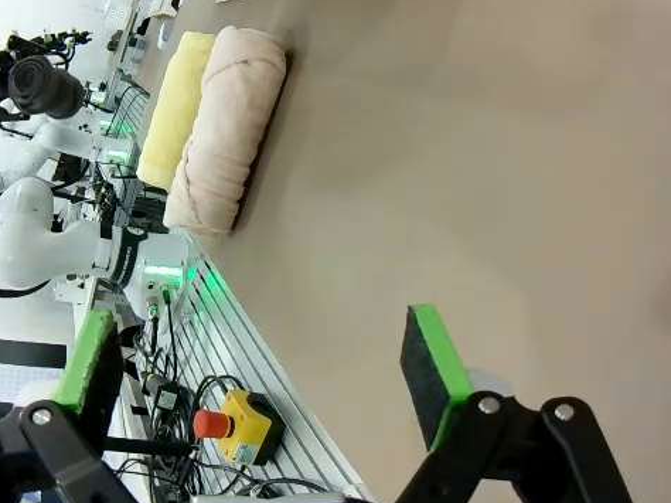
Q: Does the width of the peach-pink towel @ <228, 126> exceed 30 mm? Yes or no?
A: Yes.
